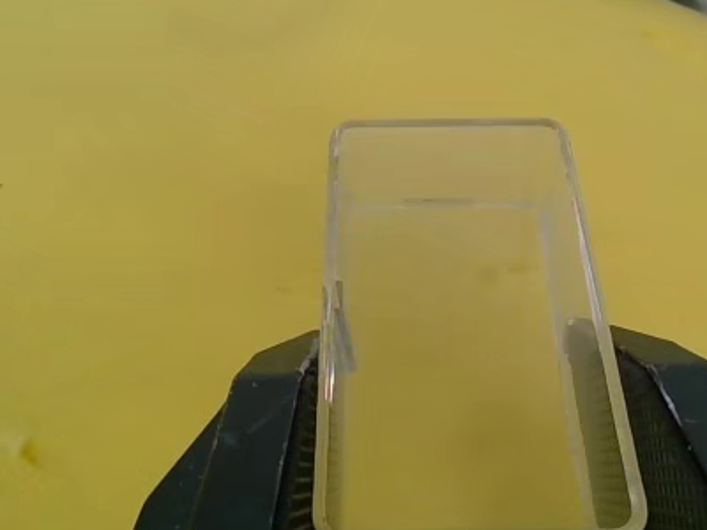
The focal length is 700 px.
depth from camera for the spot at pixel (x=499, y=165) Along the camera's viewing axis, the spot at pixel (x=499, y=165) is 107 millimeters out.
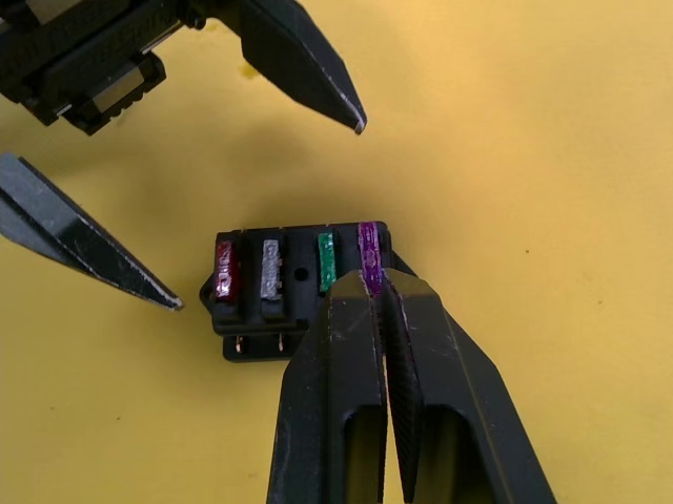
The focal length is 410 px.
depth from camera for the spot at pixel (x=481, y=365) Along the camera's viewing axis, the spot at pixel (x=481, y=365) is 66 millimeters out.
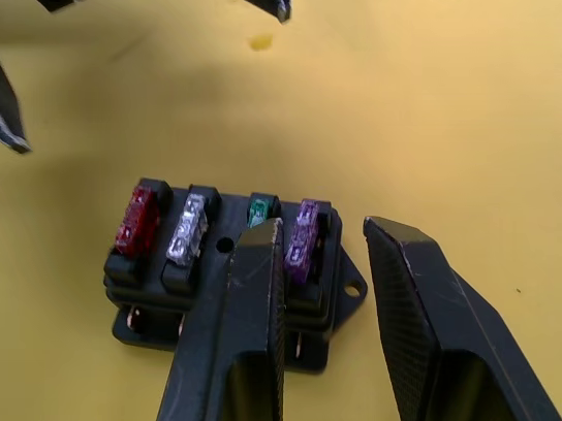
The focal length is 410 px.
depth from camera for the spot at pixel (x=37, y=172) Along the camera's viewing axis, the spot at pixel (x=37, y=172) is 138 millimeters out.
